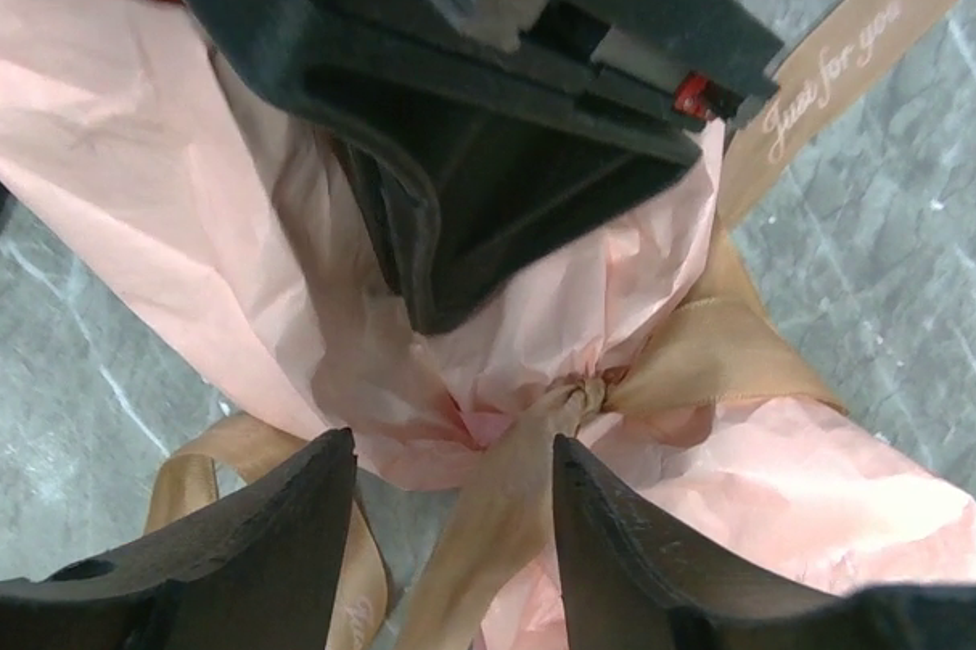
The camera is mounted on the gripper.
If the tan ribbon located at (716,357) swapped spots with whatever lies at the centre of the frame, would the tan ribbon located at (716,357) head right or left? left
In an image editor, if I drag the tan ribbon located at (716,357) horizontally until it overlaps the gripper, which direction, left or right, do I drag? left
